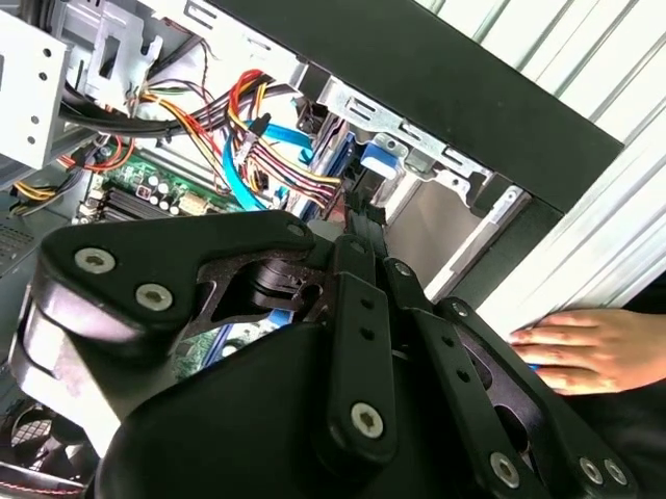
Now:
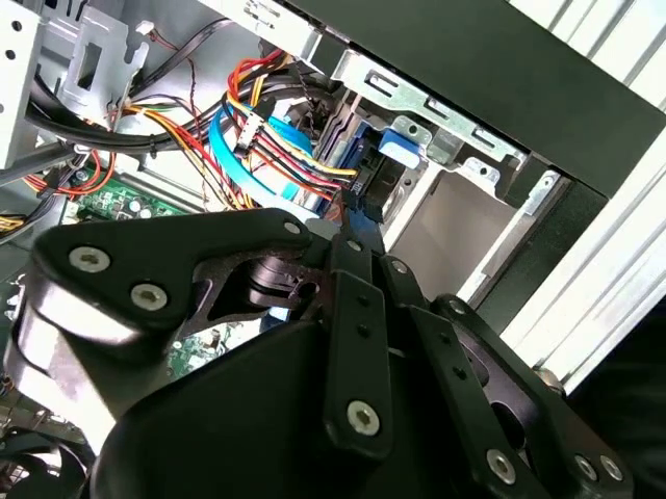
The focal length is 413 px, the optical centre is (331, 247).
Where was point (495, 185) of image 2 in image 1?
[466, 194]
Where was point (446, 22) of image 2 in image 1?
[418, 58]
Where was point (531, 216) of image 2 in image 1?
[495, 224]
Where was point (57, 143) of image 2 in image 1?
[83, 125]
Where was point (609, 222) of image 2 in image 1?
[604, 210]
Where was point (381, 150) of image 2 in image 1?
[362, 162]
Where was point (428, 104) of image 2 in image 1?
[402, 127]
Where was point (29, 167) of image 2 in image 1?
[61, 150]
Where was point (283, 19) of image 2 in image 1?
[273, 52]
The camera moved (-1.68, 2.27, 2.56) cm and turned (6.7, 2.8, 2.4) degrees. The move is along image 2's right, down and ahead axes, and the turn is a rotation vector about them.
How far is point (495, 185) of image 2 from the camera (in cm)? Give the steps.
Same point in image 1: (466, 194)
Lens distortion: small
Corrected for the turn = (466, 194) rotated by (-6.7, -2.8, -2.4) degrees = (442, 238)
Disparity in x = 442 - 495 = -53 px
Pixels from centre = 442 - 331 = 111 px
Depth = (focal length * move right - pixels from centre * move ahead) / disparity = (413 * (-1.68) - 111 * 2.56) / (-53) = (-693.84 - 284.16) / (-53) = -978 / (-53) = 18.5 cm
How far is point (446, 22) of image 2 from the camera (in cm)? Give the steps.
Same point in image 1: (418, 58)
Lens distortion: small
Corrected for the turn = (418, 58) rotated by (-6.7, -2.8, -2.4) degrees = (387, 112)
Disparity in y = 112 - 22 = 90 px
Pixels from centre = 112 - 247 = -135 px
Depth = (focal length * move down - pixels from centre * move ahead) / disparity = (413 * 2.27 - (-135) * 2.56) / 90 = (937.51 - (-345.6)) / 90 = 1283.11 / 90 = 14.3 cm
